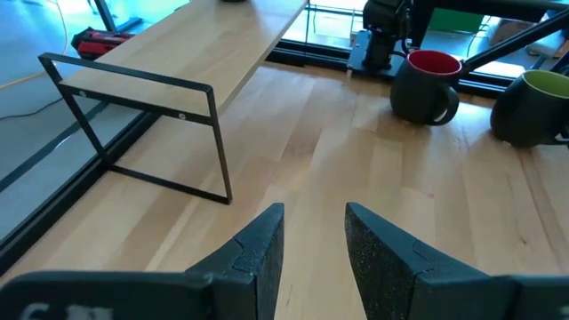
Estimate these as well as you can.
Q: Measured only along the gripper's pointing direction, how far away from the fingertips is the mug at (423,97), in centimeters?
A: Looking down the gripper's axis, the fingertips are behind the mug at (423,97) by 39.3 cm.
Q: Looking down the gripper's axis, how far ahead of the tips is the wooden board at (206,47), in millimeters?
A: The forward distance from the fingertips along the tool axis to the wooden board at (206,47) is 333 mm.
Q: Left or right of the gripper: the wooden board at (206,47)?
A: In the photo, the wooden board at (206,47) is found to the left of the gripper.
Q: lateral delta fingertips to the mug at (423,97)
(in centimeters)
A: To line the gripper up with the mug at (423,97), it needs to move 21.7 cm right.
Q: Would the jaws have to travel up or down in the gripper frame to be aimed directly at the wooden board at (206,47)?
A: To aim directly at the wooden board at (206,47), the end effector must shift, in its own frame, up.
